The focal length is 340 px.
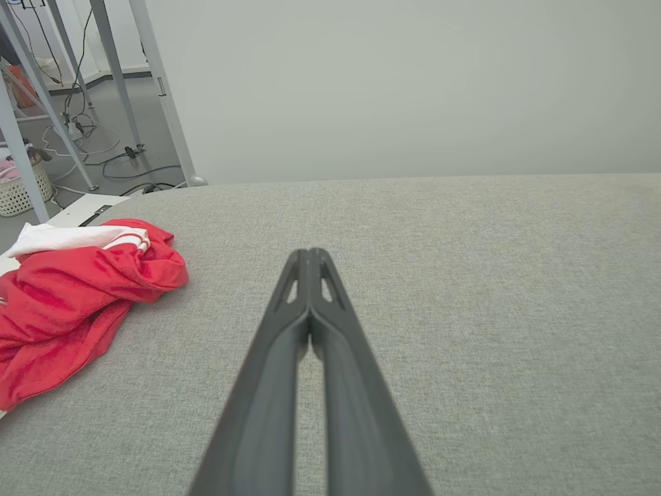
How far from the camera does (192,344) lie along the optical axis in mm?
253

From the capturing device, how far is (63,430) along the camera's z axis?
20.7 centimetres

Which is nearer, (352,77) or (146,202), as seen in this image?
(146,202)

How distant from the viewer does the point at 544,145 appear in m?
0.639

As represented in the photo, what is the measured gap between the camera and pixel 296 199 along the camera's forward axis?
41.5cm

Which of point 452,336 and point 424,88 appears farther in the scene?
point 424,88

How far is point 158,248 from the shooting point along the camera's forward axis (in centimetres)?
28.1

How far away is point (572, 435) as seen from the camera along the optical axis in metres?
0.208

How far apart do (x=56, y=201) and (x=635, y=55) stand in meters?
1.614

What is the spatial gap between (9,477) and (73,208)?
2.578 ft

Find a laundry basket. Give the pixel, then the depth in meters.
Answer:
[10, 187], 0.988 meters

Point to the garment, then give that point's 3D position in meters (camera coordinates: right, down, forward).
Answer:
(55, 303), at (-0.208, 0.043, 0.233)

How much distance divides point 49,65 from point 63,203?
1.531m

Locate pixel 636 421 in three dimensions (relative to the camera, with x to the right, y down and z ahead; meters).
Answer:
(0.182, 0.103, 0.212)

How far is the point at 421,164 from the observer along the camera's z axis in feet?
2.216

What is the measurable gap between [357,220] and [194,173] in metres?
0.501

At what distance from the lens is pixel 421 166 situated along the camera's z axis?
67.7cm

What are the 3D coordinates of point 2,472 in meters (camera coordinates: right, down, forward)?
(-0.209, 0.145, 0.188)

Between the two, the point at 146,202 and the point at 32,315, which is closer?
the point at 32,315
